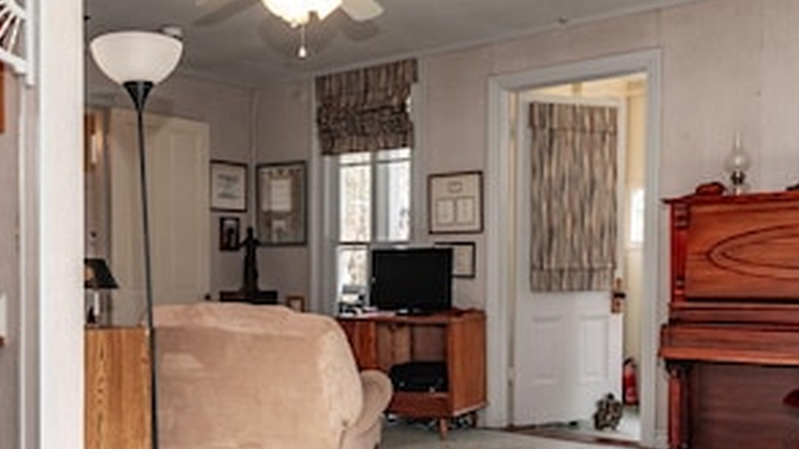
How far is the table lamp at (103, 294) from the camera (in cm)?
423.0
